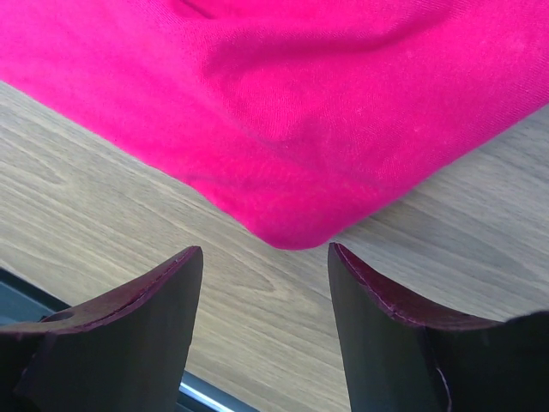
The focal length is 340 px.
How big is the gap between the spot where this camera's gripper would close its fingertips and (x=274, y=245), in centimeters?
3.5

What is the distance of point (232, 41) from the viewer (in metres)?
0.139

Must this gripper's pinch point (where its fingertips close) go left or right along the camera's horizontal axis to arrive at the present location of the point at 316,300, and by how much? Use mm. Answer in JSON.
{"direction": "right", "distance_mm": 29}

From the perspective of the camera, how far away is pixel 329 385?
0.226 meters

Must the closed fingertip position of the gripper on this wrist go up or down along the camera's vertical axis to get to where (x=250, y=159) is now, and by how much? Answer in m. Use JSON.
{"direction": "up", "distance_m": 0.044}

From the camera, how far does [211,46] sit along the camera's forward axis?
141 mm

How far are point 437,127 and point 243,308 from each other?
154 millimetres

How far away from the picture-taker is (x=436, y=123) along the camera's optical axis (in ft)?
0.453

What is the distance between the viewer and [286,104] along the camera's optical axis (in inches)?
5.84

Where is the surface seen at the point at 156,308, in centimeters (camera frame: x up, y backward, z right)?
(-2.8, -9.3, -3.3)

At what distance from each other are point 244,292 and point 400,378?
0.155 meters

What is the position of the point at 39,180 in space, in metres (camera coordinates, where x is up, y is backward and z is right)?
(0.018, -0.222, -0.157)

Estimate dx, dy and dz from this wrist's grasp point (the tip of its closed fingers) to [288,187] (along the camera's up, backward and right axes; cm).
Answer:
(3.0, -2.0, 1.1)

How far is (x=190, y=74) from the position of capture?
0.496 feet

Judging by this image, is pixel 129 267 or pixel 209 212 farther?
pixel 129 267

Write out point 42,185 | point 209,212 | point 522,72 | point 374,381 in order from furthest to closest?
point 42,185
point 209,212
point 522,72
point 374,381

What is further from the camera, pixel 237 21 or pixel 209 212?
pixel 209 212

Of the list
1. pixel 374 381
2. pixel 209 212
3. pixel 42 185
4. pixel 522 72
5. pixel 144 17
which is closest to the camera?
pixel 374 381

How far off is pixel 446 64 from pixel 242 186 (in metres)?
0.104

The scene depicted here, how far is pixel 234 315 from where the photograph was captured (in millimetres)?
223

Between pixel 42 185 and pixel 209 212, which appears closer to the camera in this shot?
pixel 209 212

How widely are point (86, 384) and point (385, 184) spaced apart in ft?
0.432

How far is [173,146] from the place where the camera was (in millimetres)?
177

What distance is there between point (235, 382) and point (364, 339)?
198 mm

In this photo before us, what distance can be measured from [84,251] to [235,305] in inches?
4.58

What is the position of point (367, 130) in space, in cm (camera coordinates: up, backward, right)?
(3.3, -14.6, 3.9)

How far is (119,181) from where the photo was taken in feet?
0.664
